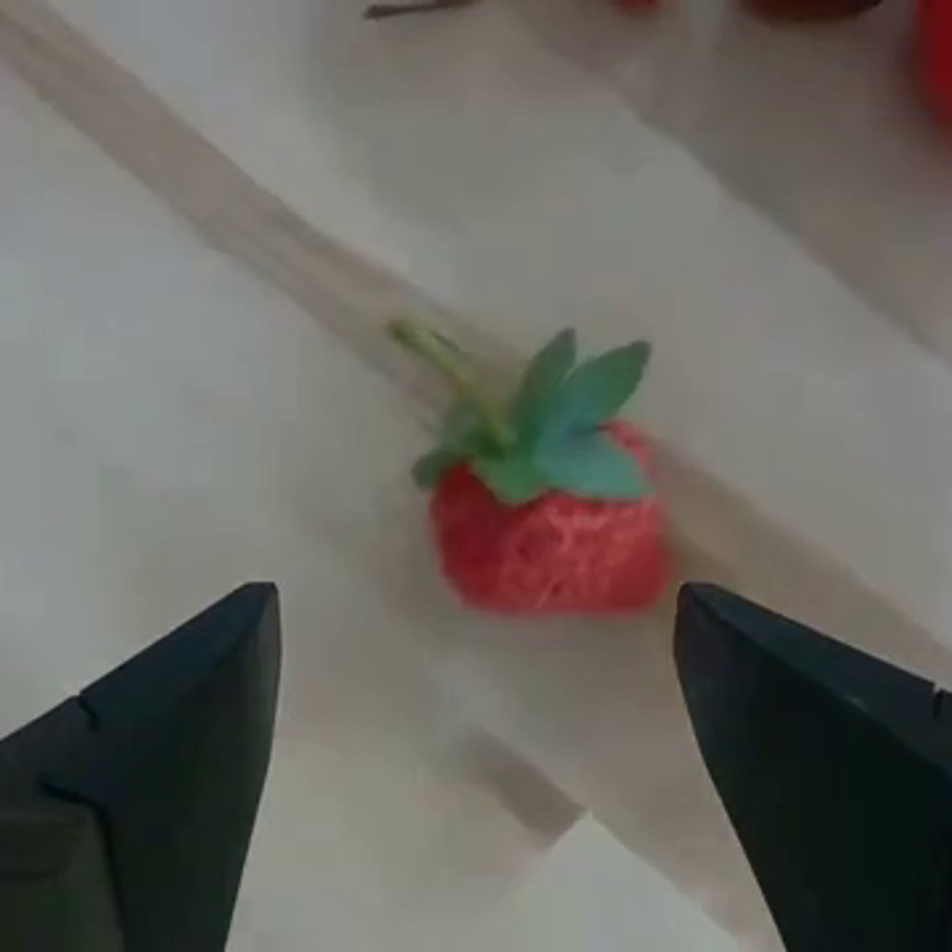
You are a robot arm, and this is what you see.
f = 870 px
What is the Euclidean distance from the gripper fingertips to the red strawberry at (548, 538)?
Looks like 1.2cm.
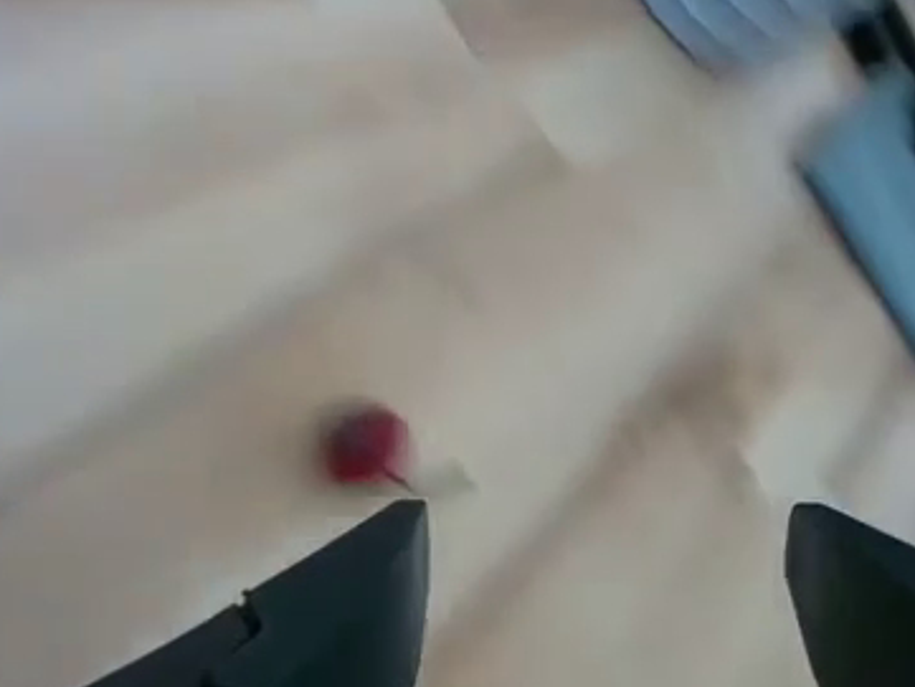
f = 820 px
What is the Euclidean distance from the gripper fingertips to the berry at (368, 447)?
Looks like 11.8cm.
